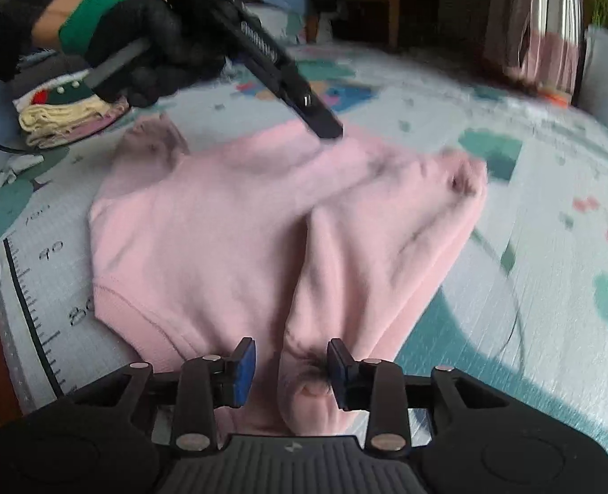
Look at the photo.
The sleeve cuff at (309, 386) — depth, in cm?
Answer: It's roughly 14.1 centimetres from the lens.
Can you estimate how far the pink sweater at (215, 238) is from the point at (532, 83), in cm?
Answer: About 116.9 centimetres, straight-line.
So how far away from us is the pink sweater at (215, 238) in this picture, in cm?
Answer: Approximately 24.6 centimetres.
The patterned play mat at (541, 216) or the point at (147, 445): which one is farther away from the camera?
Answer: The patterned play mat at (541, 216).
